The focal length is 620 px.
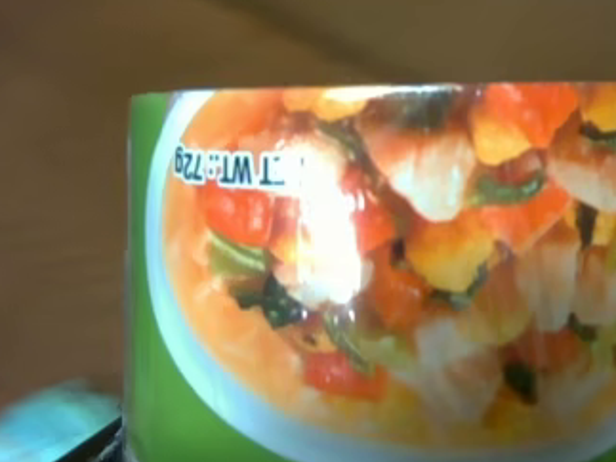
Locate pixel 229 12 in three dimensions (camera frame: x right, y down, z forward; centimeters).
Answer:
(-7.1, -20.7, 59.8)

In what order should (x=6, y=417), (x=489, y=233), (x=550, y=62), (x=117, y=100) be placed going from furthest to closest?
1. (x=117, y=100)
2. (x=6, y=417)
3. (x=550, y=62)
4. (x=489, y=233)

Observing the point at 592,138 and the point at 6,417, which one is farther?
the point at 6,417

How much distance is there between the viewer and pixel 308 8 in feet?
1.803

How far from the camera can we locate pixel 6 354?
1.584 ft

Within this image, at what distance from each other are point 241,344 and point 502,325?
1.01 inches

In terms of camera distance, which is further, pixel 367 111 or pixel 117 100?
pixel 117 100

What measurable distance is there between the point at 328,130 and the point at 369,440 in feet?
0.098

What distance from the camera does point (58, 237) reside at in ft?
1.711

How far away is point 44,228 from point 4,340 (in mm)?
93

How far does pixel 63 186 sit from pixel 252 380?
52.3 centimetres

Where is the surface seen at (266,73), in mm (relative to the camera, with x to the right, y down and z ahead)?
(-35, -138, 552)

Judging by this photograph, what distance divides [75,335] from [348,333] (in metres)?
0.455

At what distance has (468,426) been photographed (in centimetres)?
5.9

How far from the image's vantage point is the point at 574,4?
0.347 metres

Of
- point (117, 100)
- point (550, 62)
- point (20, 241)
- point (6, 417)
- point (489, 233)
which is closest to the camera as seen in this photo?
point (489, 233)

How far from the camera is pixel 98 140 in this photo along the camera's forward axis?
1.839 feet

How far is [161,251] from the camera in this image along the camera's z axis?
0.224 feet

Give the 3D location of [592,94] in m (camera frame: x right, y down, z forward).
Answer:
(0.029, -0.014, 0.060)

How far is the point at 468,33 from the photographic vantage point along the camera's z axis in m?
0.433

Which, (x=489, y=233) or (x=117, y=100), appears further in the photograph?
(x=117, y=100)

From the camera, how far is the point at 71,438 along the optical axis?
15.13 inches
